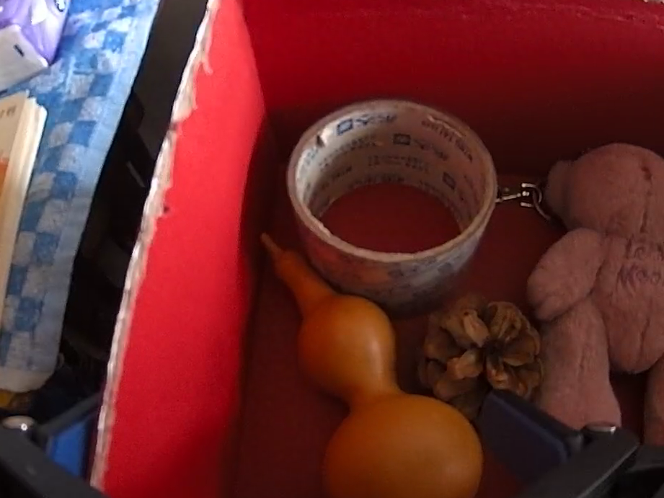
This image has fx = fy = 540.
- Would the pine cone survive a crop that discards the left half of the image?
- yes
- Looking at a transparency of this image from its reverse side, is the purple tissue pack to the right or left?
- right
- If the pine cone were knocked straight sideways toward the farther of the photo's left and right edges, which edge would it head for, right or left?
- left
- If air were blown at the purple tissue pack from the photo's middle outward, which way would the purple tissue pack be pushed, right or left?
- left
